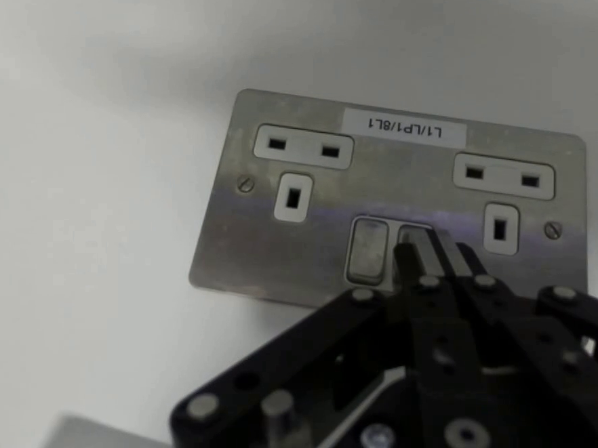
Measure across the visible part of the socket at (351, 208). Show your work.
Actual span ≈ 14.6 cm
Edge pixels: (212, 188), (587, 242)
Span in pixels = √((587 − 212)² + (242 − 188)²) = 379 px
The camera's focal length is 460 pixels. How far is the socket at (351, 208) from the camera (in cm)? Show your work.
Depth = focal length × actual span ÷ span in pixels = 460 × 14.6 ÷ 379 = 17.7 cm
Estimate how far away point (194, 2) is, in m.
0.21
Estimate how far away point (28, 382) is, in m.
0.16
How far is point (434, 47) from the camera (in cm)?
20.7
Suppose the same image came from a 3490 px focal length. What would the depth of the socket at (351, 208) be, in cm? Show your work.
Depth = focal length × actual span ÷ span in pixels = 3490 × 14.6 ÷ 379 = 134.4 cm
